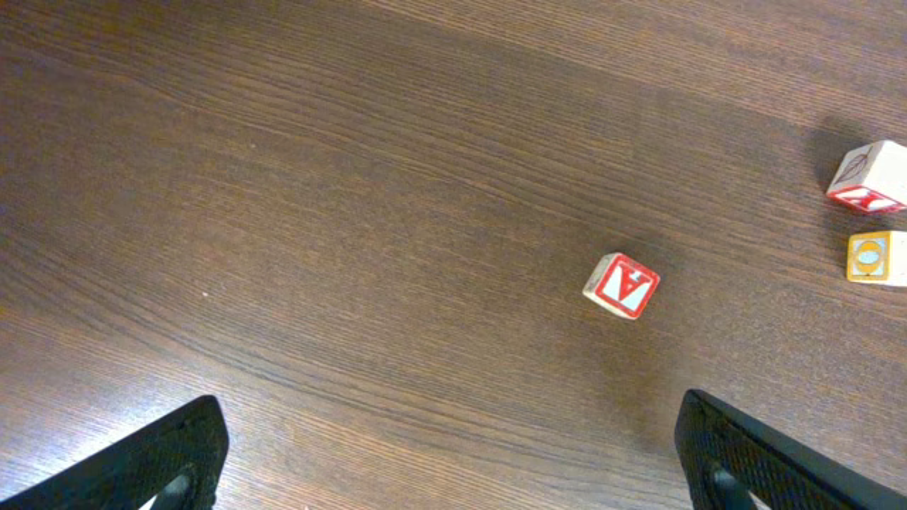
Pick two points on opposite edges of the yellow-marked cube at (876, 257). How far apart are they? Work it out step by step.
Physical size ≈ 3.0 cm
Opposite edges: (876, 233), (876, 282)
Size in pixels = 282 − 233 = 49 px
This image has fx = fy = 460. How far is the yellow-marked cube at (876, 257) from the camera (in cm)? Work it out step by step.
Depth = focal length × physical size / size in pixels = 460 × 3.0 / 49 = 28.2 cm
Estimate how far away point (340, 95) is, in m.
0.32
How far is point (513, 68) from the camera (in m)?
0.31
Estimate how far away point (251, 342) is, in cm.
31.2
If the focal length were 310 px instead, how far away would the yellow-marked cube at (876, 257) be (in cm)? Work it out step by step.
Depth = focal length × physical size / size in pixels = 310 × 3.0 / 49 = 19.0 cm
